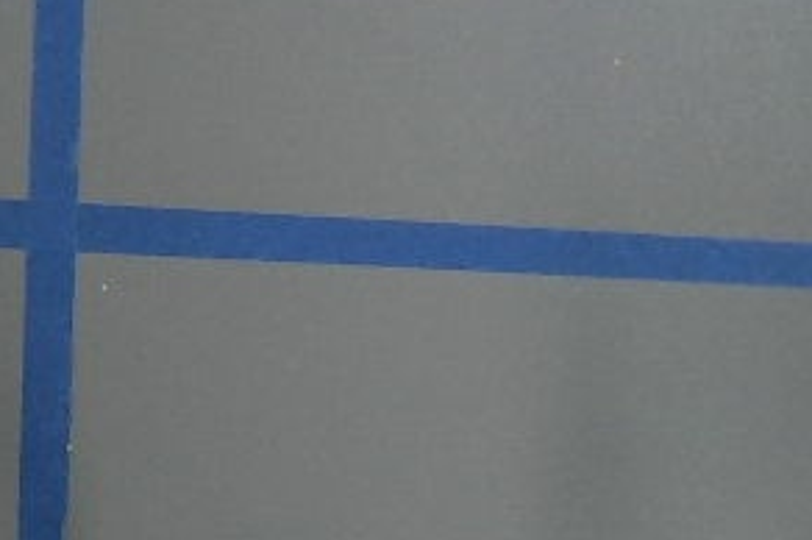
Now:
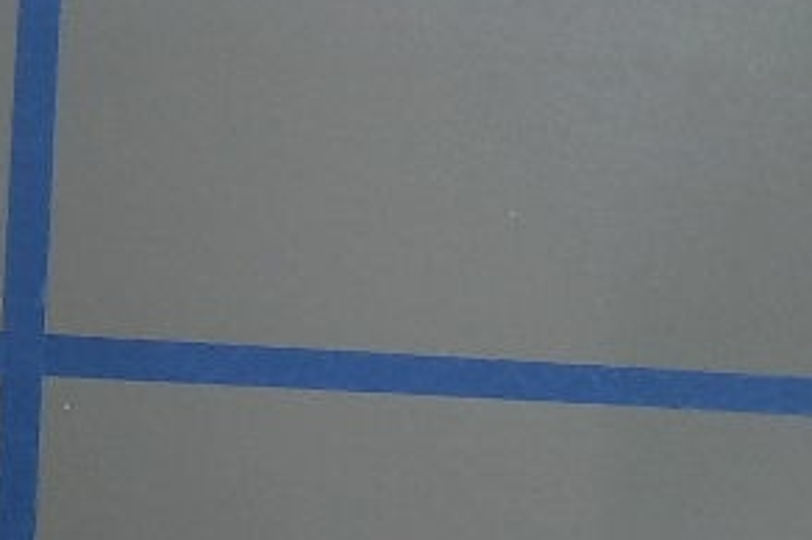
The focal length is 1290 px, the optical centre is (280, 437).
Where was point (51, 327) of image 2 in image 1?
[84, 195]
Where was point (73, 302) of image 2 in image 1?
[109, 166]
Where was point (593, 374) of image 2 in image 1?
[708, 248]
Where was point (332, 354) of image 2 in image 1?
[407, 226]
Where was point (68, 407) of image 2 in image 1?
[104, 288]
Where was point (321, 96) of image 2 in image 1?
out of view
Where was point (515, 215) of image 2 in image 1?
[619, 64]
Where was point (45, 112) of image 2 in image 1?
out of view
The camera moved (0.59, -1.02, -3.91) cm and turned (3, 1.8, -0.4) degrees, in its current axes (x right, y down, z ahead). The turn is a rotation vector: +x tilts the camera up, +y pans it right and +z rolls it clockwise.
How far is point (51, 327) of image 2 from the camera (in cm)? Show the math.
Match in image 1: (84, 195)
Lens distortion: small
Corrected for the turn = (84, 195) rotated by (-3, -1.8, 0.4) degrees = (46, 262)
Disparity in y = 262 − 327 = -65 px
Pixels from centre = 262 − 437 = -175 px
Depth = (focal length × move down − pixels from centre × move ahead) / disparity = (1290 × (-1.02) − (-175) × (-3.91)) / (-65) = (-1315.8 − 684.25) / (-65) = -2000.05 / (-65) = 30.8 cm
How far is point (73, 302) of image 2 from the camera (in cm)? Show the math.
Match in image 1: (109, 166)
Lens distortion: small
Corrected for the turn = (109, 166) rotated by (-3, -1.8, 0.4) degrees = (71, 233)
Disparity in y = 233 − 302 = -69 px
Pixels from centre = 233 − 437 = -204 px
Depth = (focal length × move down − pixels from centre × move ahead) / disparity = (1290 × (-1.02) − (-204) × (-3.91)) / (-69) = (-1315.8 − 797.64) / (-69) = -2113.44 / (-69) = 30.6 cm
